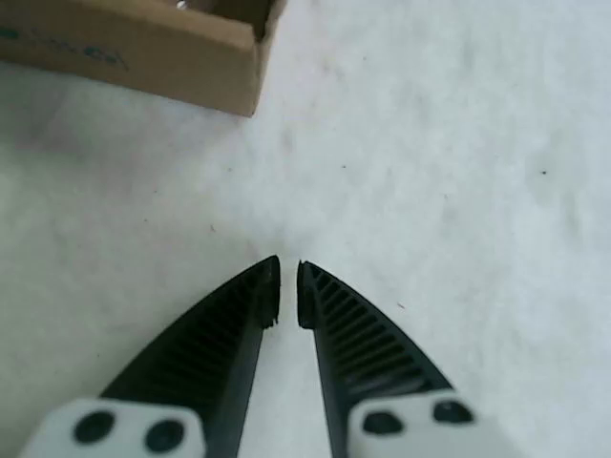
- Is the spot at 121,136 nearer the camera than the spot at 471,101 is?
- yes
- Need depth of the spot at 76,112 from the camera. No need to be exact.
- approximately 15 cm
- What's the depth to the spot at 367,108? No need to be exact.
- approximately 17 cm
